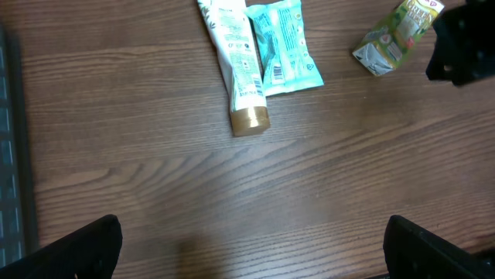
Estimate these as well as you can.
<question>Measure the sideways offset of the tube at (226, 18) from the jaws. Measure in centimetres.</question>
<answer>left 2.9 centimetres</answer>
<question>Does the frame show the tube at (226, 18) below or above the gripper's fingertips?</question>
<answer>above</answer>
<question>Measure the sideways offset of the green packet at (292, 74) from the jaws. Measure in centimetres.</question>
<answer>right 6.0 centimetres</answer>
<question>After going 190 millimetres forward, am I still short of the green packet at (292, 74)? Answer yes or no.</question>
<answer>yes</answer>
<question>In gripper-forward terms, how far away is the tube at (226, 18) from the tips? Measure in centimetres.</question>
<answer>29.5 centimetres</answer>
